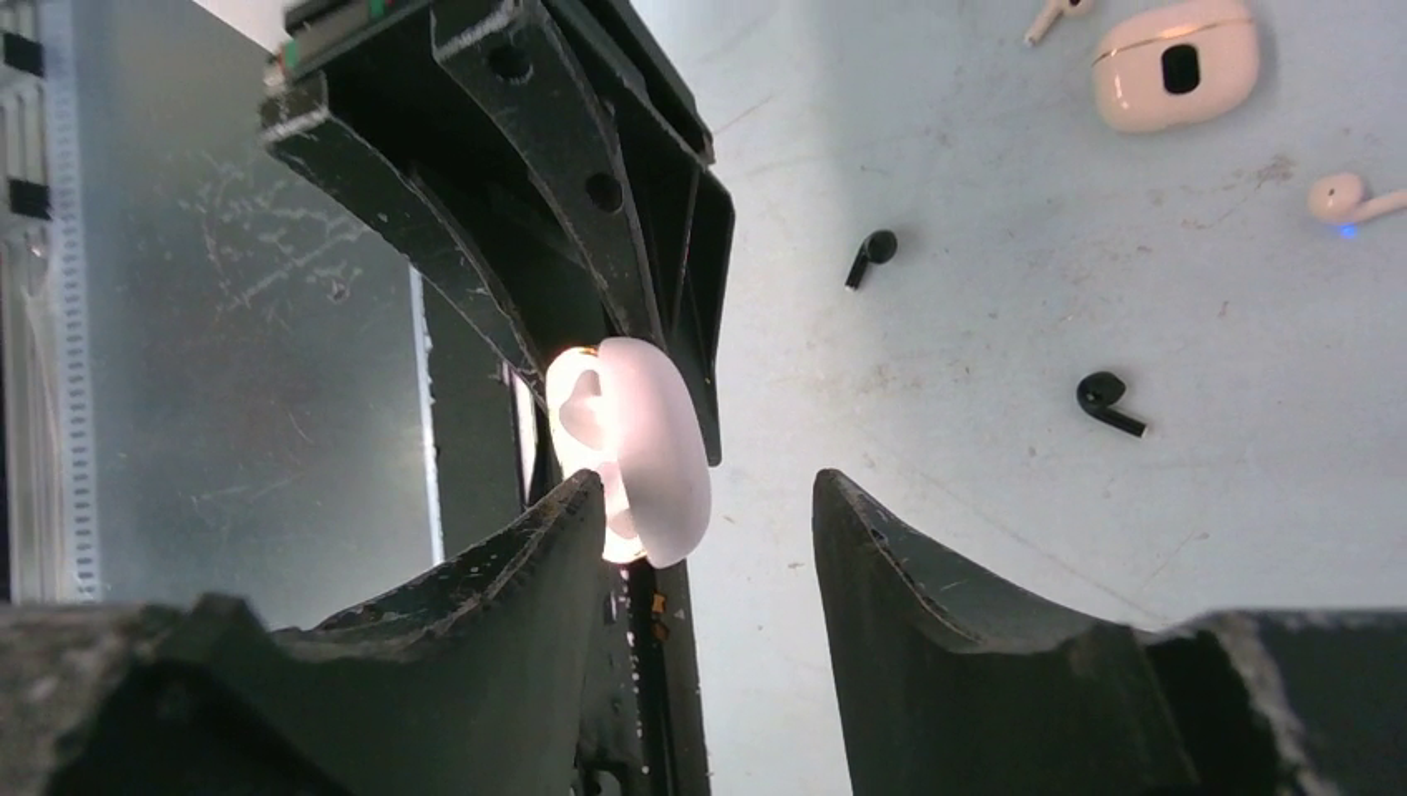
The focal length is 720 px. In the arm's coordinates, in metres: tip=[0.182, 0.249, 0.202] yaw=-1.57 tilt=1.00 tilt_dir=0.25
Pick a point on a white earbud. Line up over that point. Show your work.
White earbud: at (1353, 198)
Going straight down, the gripper lands at: (869, 462)
Offset right in the picture ≈ 0.179 m
Offset up in the picture ≈ 0.095 m
Picture right, in the arm's axes = (cos(yaw), sin(yaw)) = (cos(-1.57), sin(-1.57)) = (0.001, -1.000)
Picture up, in the arm's axes = (-sin(yaw), cos(yaw)) = (1.000, 0.001)
Move = offset right × picture right + offset up × picture up = 0.179 × (0.001, -1.000) + 0.095 × (1.000, 0.001) = (0.095, -0.179) m
Goal = tip + move = (0.182, 0.249) + (0.095, -0.179) = (0.277, 0.070) m
Distance to move = √(0.095² + (-0.179)²) = 0.203 m
Lined up already (within 0.02 m)? 0.203 ≥ 0.02, so no
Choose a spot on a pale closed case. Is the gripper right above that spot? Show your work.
Pale closed case: at (1173, 63)
Going straight down, the gripper lands at: (869, 462)
Offset right in the picture ≈ 0.123 m
Offset up in the picture ≈ 0.149 m
Picture right, in the arm's axes = (cos(yaw), sin(yaw)) = (cos(-1.57), sin(-1.57)) = (0.001, -1.000)
Picture up, in the arm's axes = (-sin(yaw), cos(yaw)) = (1.000, 0.001)
Move = offset right × picture right + offset up × picture up = 0.123 × (0.001, -1.000) + 0.149 × (1.000, 0.001) = (0.149, -0.123) m
Goal = tip + move = (0.182, 0.249) + (0.149, -0.123) = (0.331, 0.126) m
Distance to move = √(0.149² + (-0.123)²) = 0.193 m
Lined up (within 0.02 m)? 0.193 ≥ 0.02, so no
